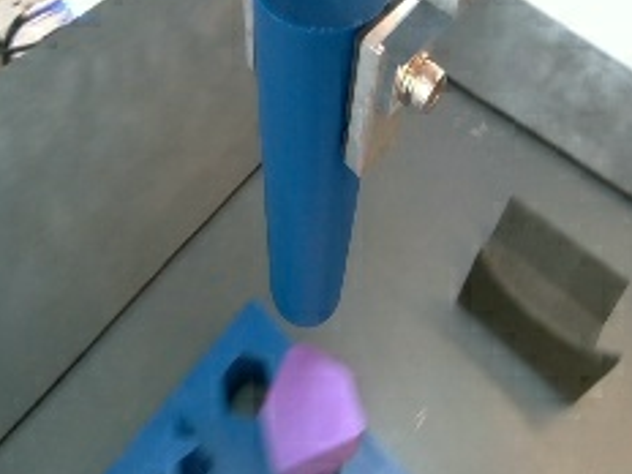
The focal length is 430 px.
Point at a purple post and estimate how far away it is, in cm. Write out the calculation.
Location: (311, 423)
Endpoints: (265, 403), (355, 448)
Apparent size = √((355 − 265)² + (448 − 403)²) = 101 px
True size ≈ 5.5 cm
Depth = focal length × true size / apparent size = 430 × 5.5 / 101 = 23.4 cm
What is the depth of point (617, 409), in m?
0.386
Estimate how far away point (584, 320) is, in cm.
42.1
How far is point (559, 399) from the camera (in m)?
0.393
